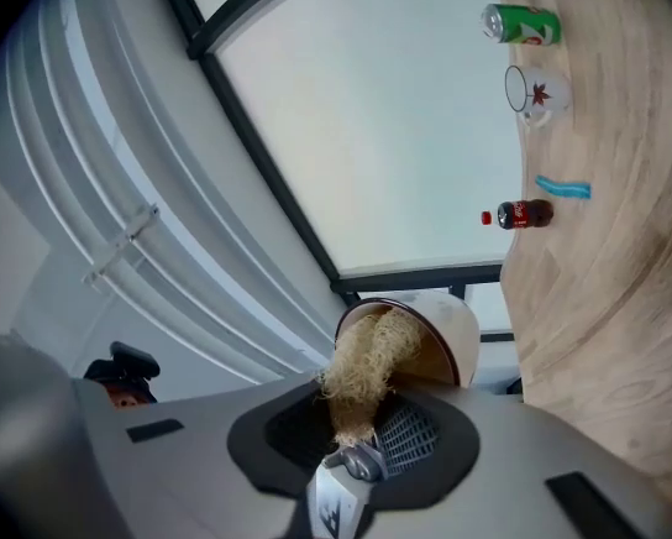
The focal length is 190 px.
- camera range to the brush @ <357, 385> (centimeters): 8
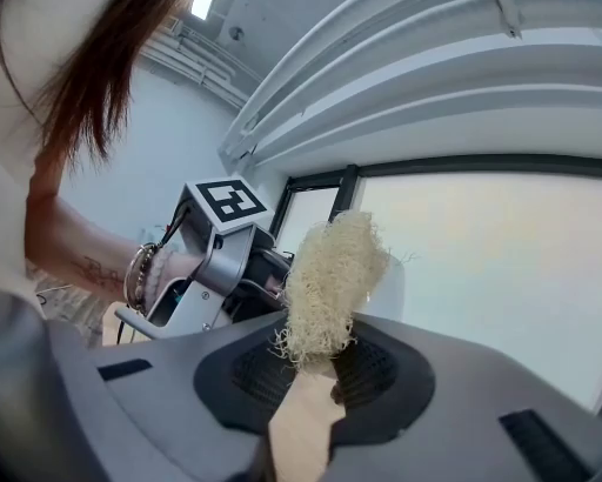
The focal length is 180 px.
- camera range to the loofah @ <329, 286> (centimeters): 10
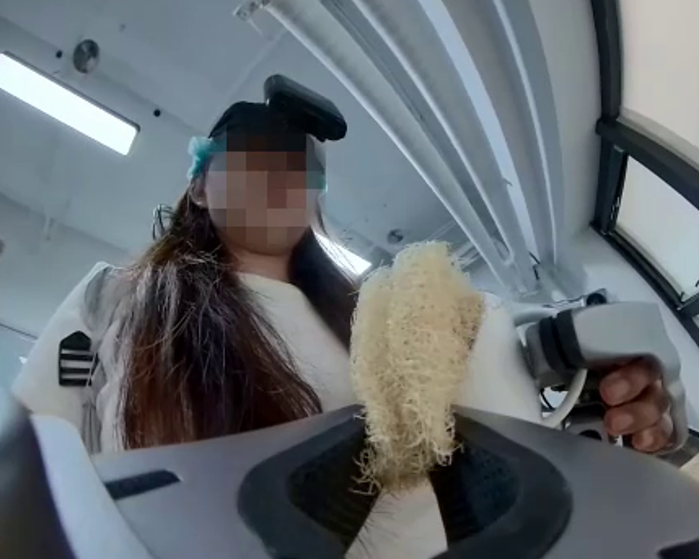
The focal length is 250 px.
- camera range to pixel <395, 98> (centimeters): 74
